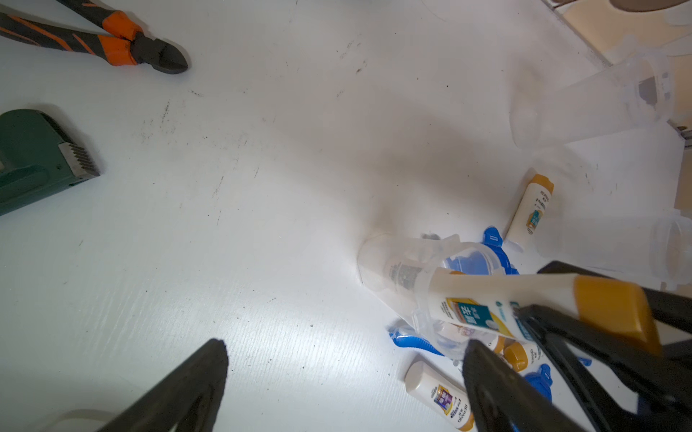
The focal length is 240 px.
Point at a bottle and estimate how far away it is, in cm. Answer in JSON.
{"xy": [429, 387], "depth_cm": 30.3}
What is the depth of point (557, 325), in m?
0.117
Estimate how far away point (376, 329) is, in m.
0.304
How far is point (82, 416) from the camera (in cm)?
21.2
